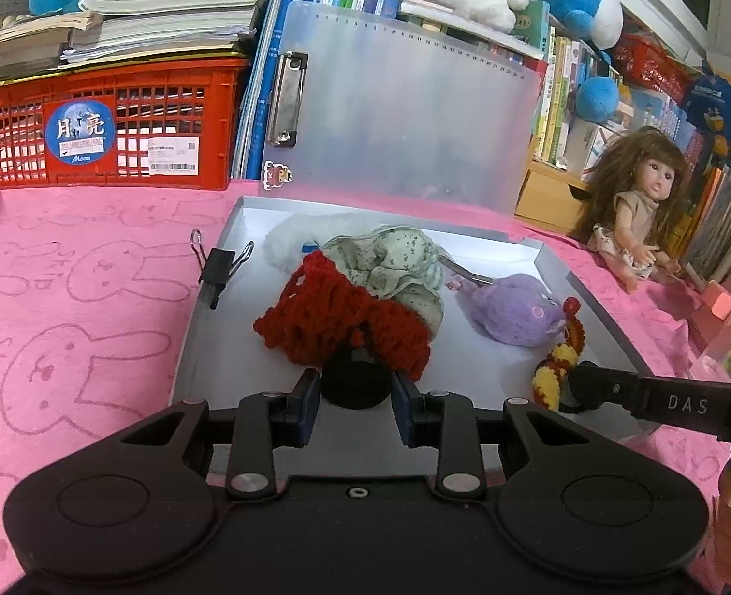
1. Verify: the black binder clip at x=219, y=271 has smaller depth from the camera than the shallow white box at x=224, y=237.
Yes
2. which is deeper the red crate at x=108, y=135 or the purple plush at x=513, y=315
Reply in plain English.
Looks like the red crate.
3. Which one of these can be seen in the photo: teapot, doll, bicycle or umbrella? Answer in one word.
doll
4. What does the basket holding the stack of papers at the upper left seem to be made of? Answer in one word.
plastic
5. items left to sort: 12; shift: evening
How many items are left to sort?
12 items
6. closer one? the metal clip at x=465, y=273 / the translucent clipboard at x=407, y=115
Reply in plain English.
The metal clip is in front.
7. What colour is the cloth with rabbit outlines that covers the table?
pink
